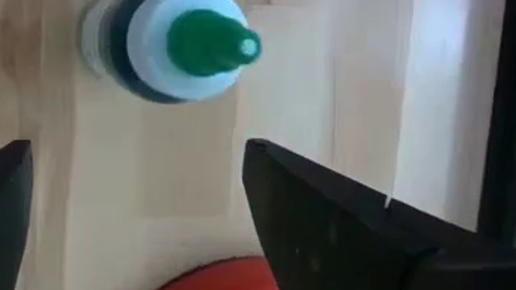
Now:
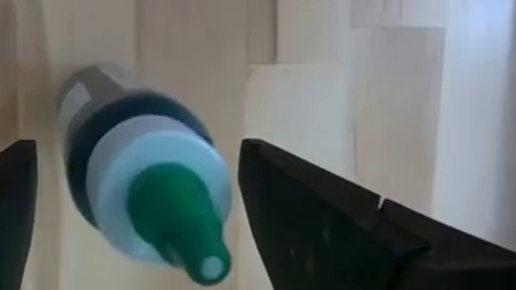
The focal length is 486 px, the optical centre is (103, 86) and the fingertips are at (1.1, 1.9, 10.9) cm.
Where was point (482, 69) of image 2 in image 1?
[444, 22]
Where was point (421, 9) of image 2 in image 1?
out of view
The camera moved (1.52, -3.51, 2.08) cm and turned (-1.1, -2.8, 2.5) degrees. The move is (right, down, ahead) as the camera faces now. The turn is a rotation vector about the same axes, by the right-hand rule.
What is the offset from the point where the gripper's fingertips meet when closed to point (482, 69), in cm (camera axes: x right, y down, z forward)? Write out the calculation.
Match in image 1: (444, 22)
Lens distortion: small
With the camera's turn undone = (444, 22) rotated by (1.1, 2.8, -2.5) degrees = (478, -6)
Disparity in y = -6 - 69 = -75 px
Pixels from centre = -6 - 86 = -92 px
Depth = (focal length * move down - pixels from centre * move ahead) / disparity = (486 * (-3.51) - (-92) * 2.08) / (-75) = (-1705.86 - (-191.36)) / (-75) = -1514.5 / (-75) = 20.2 cm
Right of the camera: about 16.0 cm
Down from the camera: about -0.8 cm
Offset = (right, down, depth) - fingertips = (16.0, -0.8, 20.2) - (1.1, 1.9, 10.9) = (14.9, -2.7, 9.3) cm
Between the fingers? no
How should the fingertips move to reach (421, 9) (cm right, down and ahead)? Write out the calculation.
Match in image 1: out of view, so can't triangulate
Depth: about 19.8 cm
Right of the camera: about 13.1 cm
Down from the camera: about -3.2 cm
Offset = (right, down, depth) - fingertips = (13.1, -3.2, 19.8) - (1.1, 1.9, 10.9) = (12.0, -5.1, 8.9) cm
Between the fingers? no
